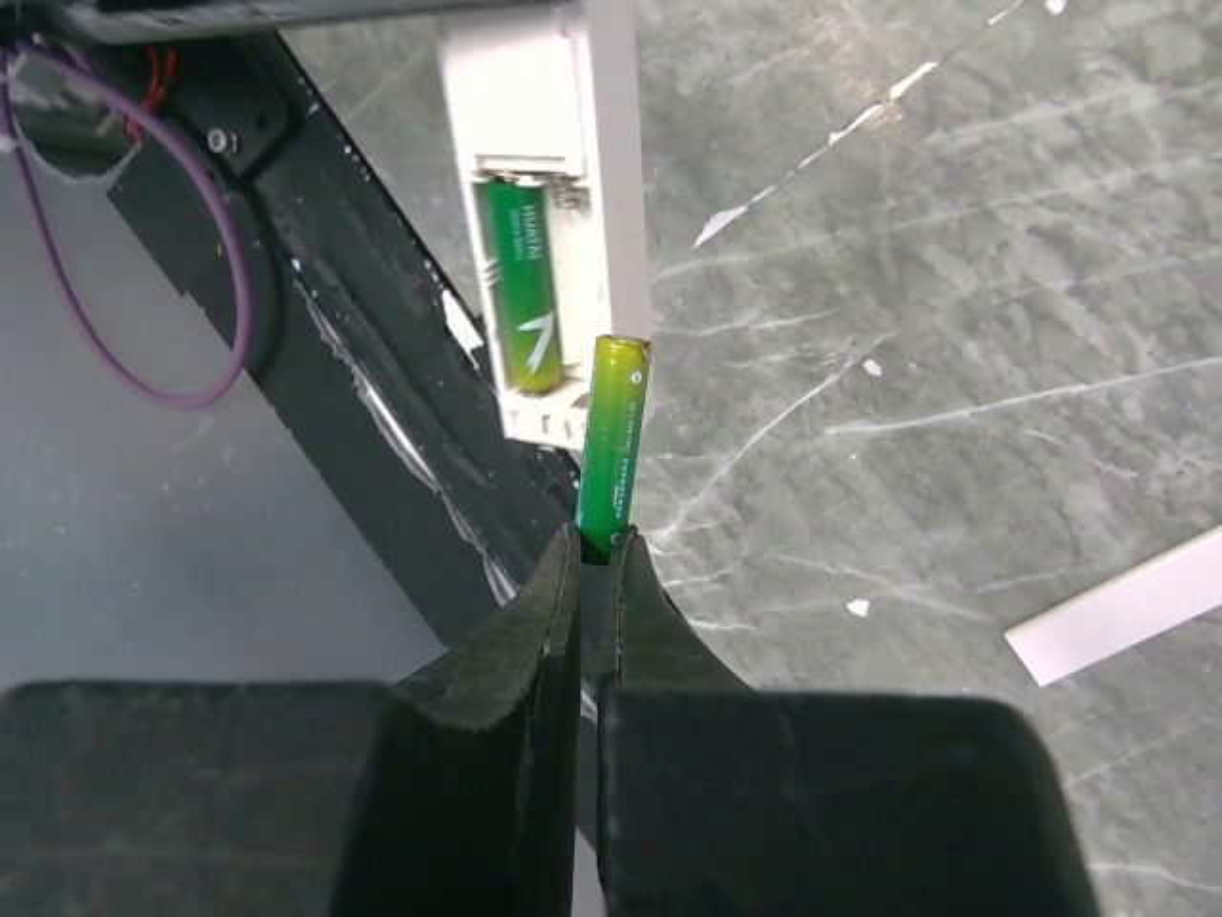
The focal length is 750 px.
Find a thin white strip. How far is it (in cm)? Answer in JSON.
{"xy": [1169, 591], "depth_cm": 29.7}
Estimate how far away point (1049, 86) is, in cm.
27.2
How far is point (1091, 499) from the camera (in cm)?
30.0
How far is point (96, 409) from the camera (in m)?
0.418
